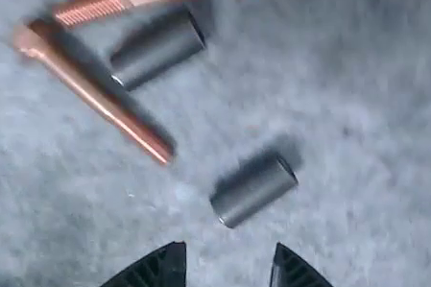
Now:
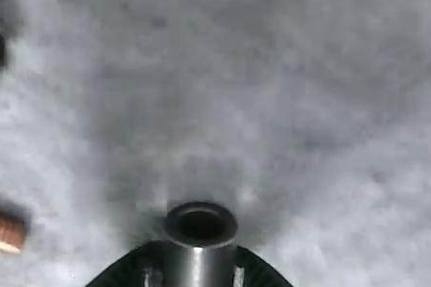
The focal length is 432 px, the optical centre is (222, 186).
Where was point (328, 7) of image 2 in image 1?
[367, 55]
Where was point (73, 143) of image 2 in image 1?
[215, 106]
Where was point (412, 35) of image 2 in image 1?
[411, 79]
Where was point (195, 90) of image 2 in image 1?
[288, 88]
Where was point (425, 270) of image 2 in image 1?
[414, 250]
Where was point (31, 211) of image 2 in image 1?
[177, 145]
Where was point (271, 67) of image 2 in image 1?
[332, 82]
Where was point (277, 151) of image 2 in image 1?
[327, 134]
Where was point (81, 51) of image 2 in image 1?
[236, 55]
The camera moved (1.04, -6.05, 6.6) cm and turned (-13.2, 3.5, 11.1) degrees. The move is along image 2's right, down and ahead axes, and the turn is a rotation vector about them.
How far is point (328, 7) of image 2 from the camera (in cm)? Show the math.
Match in image 1: (367, 55)
Lens distortion: small
With the camera's turn undone = (367, 55) rotated by (13.2, -3.5, -11.1) degrees = (312, -87)
Disparity in y = -87 - 7 = -94 px
Pixels from centre = -87 - 186 = -273 px
Depth = (focal length * move down - pixels from centre * move ahead) / disparity = (432 * (-6.05) - (-273) * 6.6) / (-94) = (-2613.6 - (-1801.8)) / (-94) = -811.8 / (-94) = 8.6 cm
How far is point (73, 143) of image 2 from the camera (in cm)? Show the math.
Match in image 1: (215, 106)
Lens distortion: small
With the camera's turn undone = (215, 106) rotated by (13.2, -3.5, -11.1) degrees = (160, 2)
Disparity in y = 2 - 143 = -141 px
Pixels from centre = 2 - 186 = -184 px
Depth = (focal length * move down - pixels from centre * move ahead) / disparity = (432 * (-6.05) - (-184) * 6.6) / (-141) = (-2613.6 - (-1214.4)) / (-141) = -1399.2 / (-141) = 9.9 cm
